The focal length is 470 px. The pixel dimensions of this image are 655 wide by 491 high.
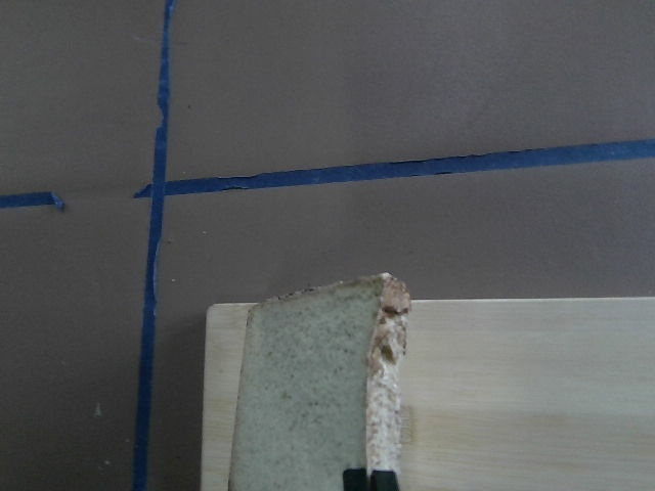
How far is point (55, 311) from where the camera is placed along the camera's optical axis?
13.20 inches

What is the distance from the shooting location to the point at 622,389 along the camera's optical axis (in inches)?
8.84

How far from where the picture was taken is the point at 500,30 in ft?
0.94

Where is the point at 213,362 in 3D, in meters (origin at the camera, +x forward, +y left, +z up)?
(0.280, 0.068, -0.070)

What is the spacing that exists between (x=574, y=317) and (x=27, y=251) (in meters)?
0.37

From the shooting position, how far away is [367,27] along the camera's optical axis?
1.015 feet

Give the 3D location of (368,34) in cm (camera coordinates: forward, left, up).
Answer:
(30.8, -2.6, 13.7)

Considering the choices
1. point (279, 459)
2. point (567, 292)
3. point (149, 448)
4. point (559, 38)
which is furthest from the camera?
point (149, 448)

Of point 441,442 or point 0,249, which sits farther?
point 0,249

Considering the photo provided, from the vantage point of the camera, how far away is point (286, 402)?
0.20 m

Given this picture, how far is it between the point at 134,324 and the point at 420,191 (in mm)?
206

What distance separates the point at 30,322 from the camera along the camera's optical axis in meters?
0.34

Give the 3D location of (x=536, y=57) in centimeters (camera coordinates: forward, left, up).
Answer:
(27.7, -12.2, 10.9)

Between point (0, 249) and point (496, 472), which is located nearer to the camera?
point (496, 472)

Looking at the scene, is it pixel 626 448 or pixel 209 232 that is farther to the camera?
pixel 209 232

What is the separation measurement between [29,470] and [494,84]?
1.288 feet

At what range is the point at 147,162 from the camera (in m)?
0.34

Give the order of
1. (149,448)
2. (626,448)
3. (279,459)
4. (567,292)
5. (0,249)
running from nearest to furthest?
(279,459) < (626,448) < (567,292) < (149,448) < (0,249)

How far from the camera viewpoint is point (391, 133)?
293mm

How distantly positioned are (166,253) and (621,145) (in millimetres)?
283

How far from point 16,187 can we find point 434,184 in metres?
0.32

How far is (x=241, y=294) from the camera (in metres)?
0.30

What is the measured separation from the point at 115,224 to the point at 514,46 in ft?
0.94
